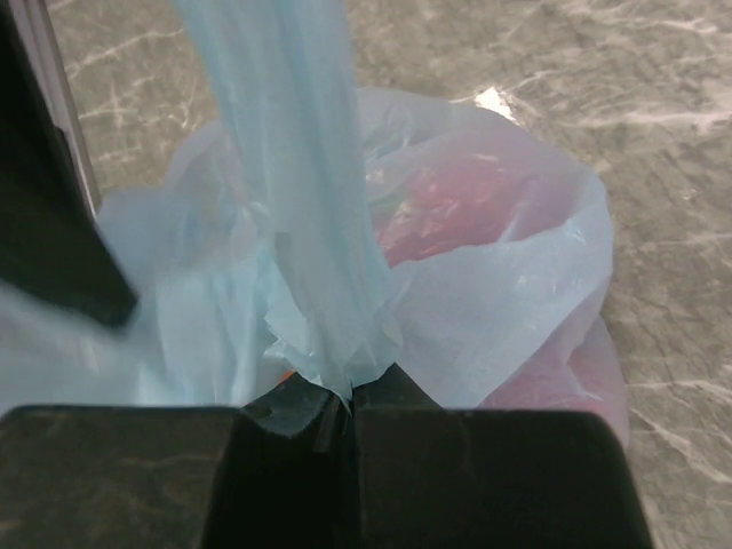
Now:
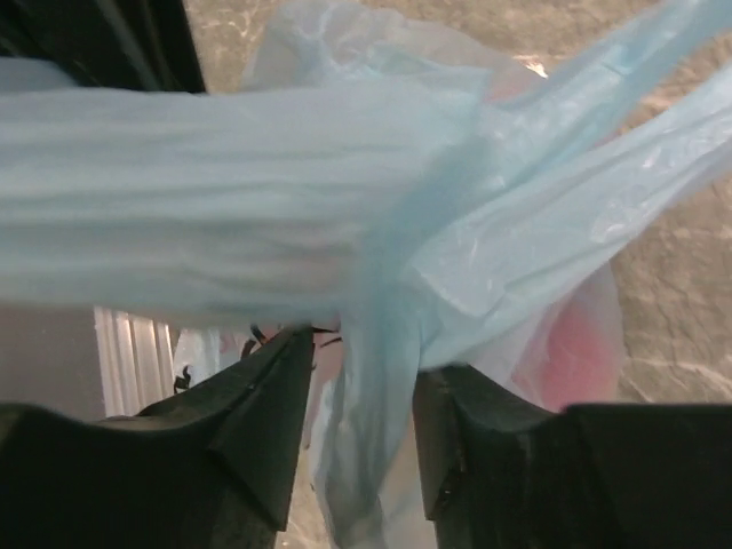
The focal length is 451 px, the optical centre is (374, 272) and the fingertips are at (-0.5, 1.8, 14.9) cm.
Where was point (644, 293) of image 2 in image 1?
[624, 315]
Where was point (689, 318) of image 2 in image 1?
[676, 333]
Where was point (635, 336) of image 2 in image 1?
[627, 361]
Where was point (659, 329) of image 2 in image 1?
[649, 350]
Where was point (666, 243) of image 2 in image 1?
[635, 259]
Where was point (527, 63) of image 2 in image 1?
[471, 103]
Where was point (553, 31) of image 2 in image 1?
[479, 71]
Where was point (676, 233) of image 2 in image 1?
[643, 249]
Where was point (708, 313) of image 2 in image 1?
[694, 325]
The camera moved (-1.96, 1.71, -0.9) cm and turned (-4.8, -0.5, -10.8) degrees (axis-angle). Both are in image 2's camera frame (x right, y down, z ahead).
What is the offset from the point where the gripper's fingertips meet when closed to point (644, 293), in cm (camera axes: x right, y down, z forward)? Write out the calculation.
Same point in image 1: (624, 315)
Lens distortion: small
Corrected for the turn = (624, 315) rotated by (4.8, 0.5, 10.8) degrees = (618, 324)
Disparity in y = 324 − 293 = 31 px
Pixels from centre = 324 − 272 = 52 px
Depth = (focal length × move down − pixels from centre × move ahead) ÷ disparity = (451 × 1.71 − 52 × (-0.9)) ÷ 31 = (771.21 − (-46.8)) ÷ 31 = 818.01 ÷ 31 = 26.4 cm
Right of the camera ≈ 16.0 cm
Down from the camera ≈ 1.3 cm
Offset = (right, down, depth) − fingertips = (16.0, 1.3, 26.4) − (-0.5, 1.8, 14.9) = (16.5, -0.5, 11.5) cm
Would closing now pinch that exact spot? no
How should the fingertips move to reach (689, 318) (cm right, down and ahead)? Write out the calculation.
Same point in image 1: (676, 333)
Lens distortion: small
Corrected for the turn = (676, 333) rotated by (4.8, 0.5, 10.8) degrees = (665, 351)
Disparity in y = 351 − 318 = 33 px
Pixels from centre = 351 − 272 = 79 px
Depth = (focal length × move down − pixels from centre × move ahead) ÷ disparity = (451 × 1.71 − 79 × (-0.9)) ÷ 33 = (771.21 − (-71.1)) ÷ 33 = 842.31 ÷ 33 = 25.5 cm
Right of the camera ≈ 18.0 cm
Down from the camera ≈ 2.7 cm
Offset = (right, down, depth) − fingertips = (18.0, 2.7, 25.5) − (-0.5, 1.8, 14.9) = (18.5, 0.9, 10.6) cm
Would closing now pinch that exact spot? no
